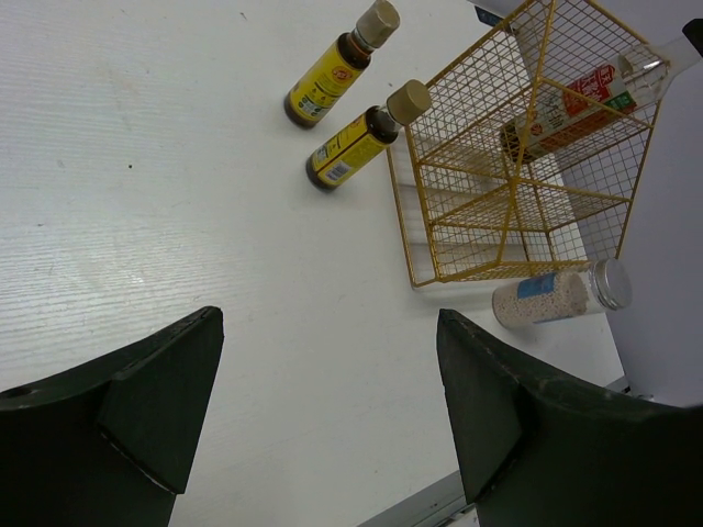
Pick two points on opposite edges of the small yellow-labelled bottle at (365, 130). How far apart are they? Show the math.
Real size ≈ 3.6 cm
Opposite edges: (356, 119), (381, 150)
Size in the image = √((381 - 356)² + (150 - 119)²) = 40 px
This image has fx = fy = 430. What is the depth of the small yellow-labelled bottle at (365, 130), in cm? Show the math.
Depth = focal length × real size / size in the image = 430 × 3.6 / 40 = 38.7 cm
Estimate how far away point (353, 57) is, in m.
0.382
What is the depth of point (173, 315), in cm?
34.5
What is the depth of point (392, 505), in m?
0.413
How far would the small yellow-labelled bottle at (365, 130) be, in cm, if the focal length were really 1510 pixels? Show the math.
Depth = focal length × real size / size in the image = 1510 × 3.6 / 40 = 135.9 cm
